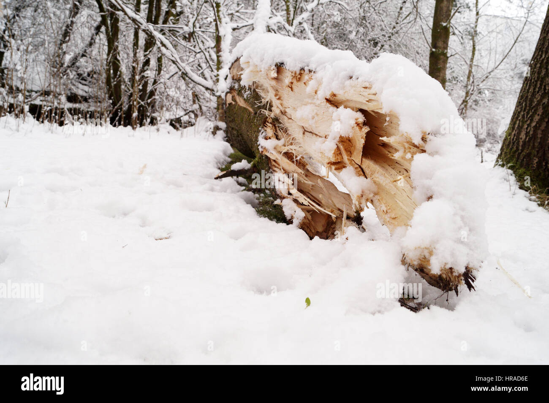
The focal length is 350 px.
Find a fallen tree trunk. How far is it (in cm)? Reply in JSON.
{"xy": [332, 149], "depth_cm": 95.8}
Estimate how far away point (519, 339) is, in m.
0.670
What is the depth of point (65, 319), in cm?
67.5
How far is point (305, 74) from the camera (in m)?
0.986
